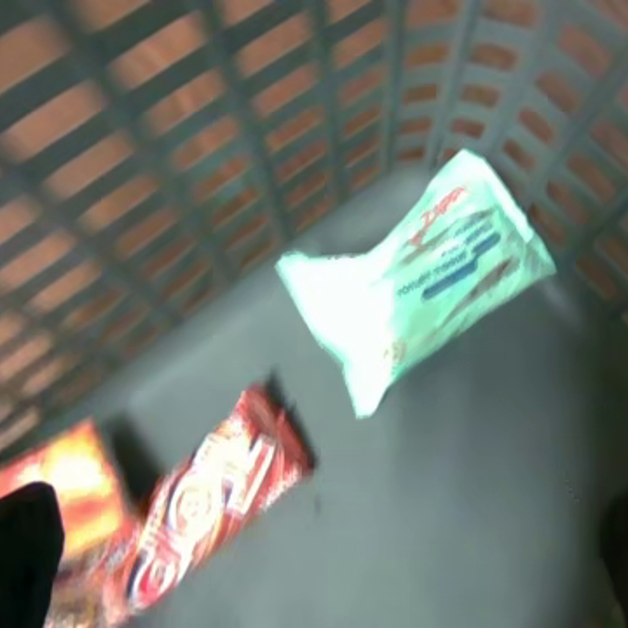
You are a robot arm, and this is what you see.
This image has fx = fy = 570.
1. If the right half of the photo were blacked out, could you still see the part of the grey basket @ (51, 159)?
Yes.
2. If the image were cropped to keep only x >= width / 2, would the part of the grey basket @ (51, 159) be cut out?
Yes.
